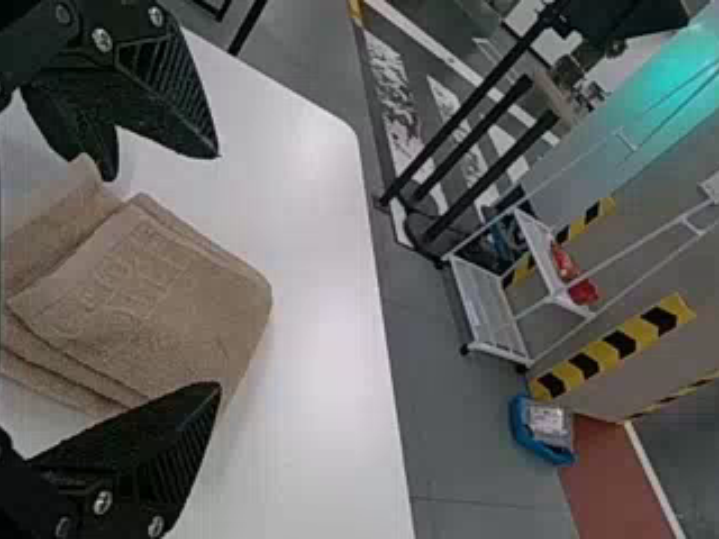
1. How far from the camera would you say the spot at (614, 403) is, in m? Format: JSON
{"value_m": 2.37}
2. Is the spot at (670, 371) set back farther from the camera than the spot at (659, 324)? Format: JSON
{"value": true}
3. How far is it from the spot at (659, 324) over to the spot at (614, 403), in m? Format: JSON
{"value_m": 0.69}
4. Along the viewing direction, how far away is the spot at (650, 436), in m? Format: JSON
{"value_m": 2.83}
5. What's nearer the camera in this picture, the spot at (502, 290) or the spot at (64, 117)? Format: JSON
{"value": "spot at (64, 117)"}
6. Report the point-to-point distance between the spot at (650, 436) and the spot at (670, 371). I need it in m. Format: JSON
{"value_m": 0.90}
7. The spot at (648, 501) is how far from the camera, in m? Format: JSON
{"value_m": 2.33}
